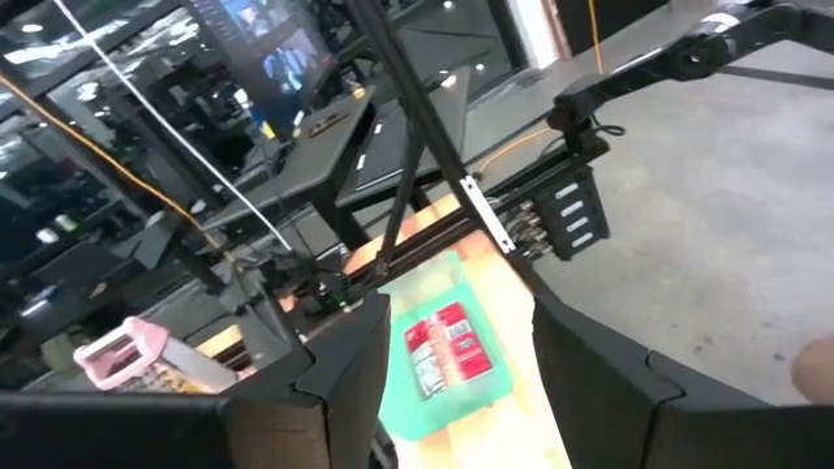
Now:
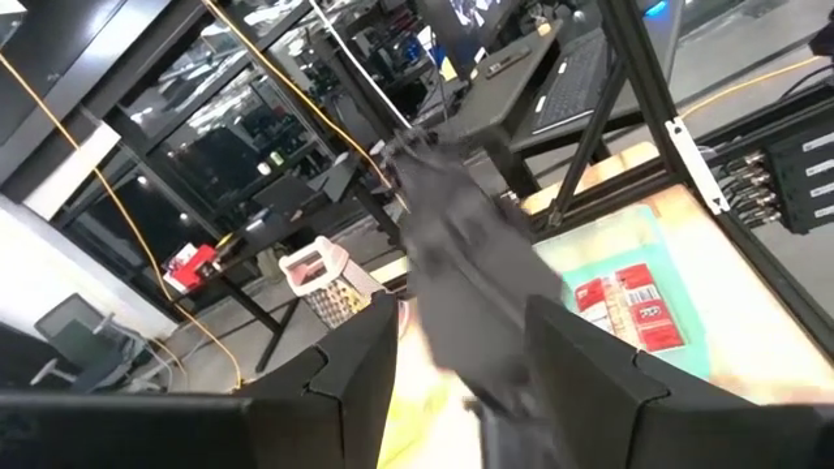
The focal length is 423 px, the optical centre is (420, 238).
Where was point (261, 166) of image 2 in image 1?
[42, 232]
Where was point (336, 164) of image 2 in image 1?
[150, 226]
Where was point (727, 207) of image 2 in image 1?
[513, 247]
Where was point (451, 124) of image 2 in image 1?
[276, 182]
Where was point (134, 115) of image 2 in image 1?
out of view
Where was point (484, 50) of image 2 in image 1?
[302, 112]
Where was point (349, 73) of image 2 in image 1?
[157, 132]
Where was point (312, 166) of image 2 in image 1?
[118, 228]
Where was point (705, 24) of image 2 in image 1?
[492, 90]
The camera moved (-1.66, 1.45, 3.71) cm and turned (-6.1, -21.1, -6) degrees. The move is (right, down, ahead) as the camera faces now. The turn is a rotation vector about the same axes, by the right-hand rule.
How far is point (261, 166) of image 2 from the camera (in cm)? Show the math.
In image 1: (42, 232)
Lens distortion: small
Without the rotation = (42, 232) rotated by (6.1, 21.1, 6) degrees = (262, 167)
Parallax in x = 262 - 261 = 1 px, too small to triangulate
Depth ~ 380.4 cm
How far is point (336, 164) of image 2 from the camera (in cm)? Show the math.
In image 1: (150, 226)
Lens distortion: small
Without the rotation = (150, 226) rotated by (6.1, 21.1, 6) degrees = (337, 168)
Parallax in y = 168 - 164 = 4 px, too small to triangulate
Depth ~ 269.4 cm
